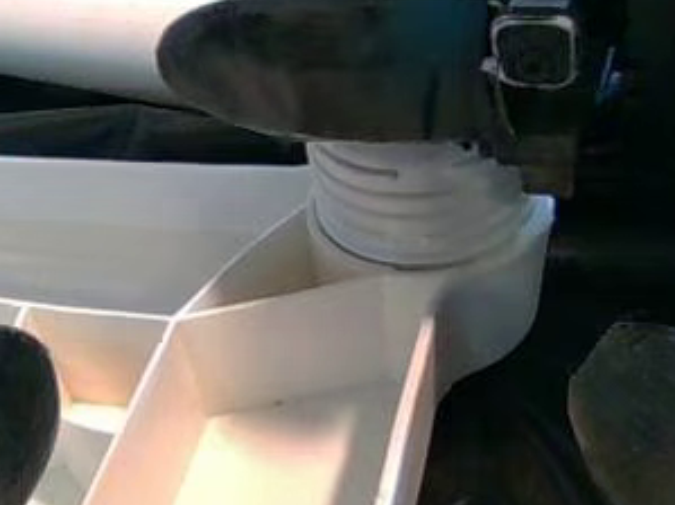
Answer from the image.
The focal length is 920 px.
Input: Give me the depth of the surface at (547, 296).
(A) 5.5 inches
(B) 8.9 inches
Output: B
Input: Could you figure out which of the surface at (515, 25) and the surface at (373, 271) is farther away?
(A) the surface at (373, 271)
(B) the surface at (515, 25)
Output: A
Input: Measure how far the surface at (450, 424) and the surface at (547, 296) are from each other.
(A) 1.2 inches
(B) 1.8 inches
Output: B
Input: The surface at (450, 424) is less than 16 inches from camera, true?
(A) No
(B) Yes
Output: B
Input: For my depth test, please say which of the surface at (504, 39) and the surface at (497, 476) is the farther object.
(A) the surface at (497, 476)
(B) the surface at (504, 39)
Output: A
